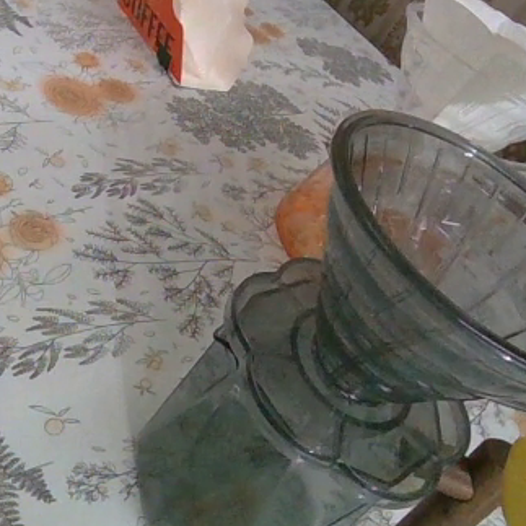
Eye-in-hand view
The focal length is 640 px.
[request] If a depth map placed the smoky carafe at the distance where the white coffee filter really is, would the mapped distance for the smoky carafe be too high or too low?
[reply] Too high.
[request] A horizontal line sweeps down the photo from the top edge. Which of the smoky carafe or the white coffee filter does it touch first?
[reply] The white coffee filter.
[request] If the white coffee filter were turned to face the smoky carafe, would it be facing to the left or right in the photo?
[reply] Left.
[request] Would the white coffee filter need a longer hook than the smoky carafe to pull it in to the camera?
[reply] Yes.
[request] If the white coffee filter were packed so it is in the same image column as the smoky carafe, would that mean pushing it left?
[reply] Yes.
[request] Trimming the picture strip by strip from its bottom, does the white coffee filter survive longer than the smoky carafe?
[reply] Yes.
